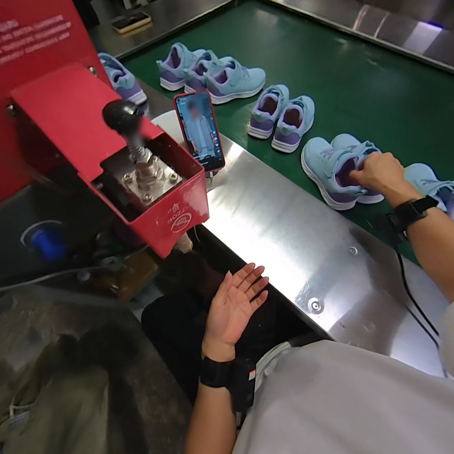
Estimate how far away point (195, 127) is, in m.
0.44
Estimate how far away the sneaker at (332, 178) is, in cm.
50.6
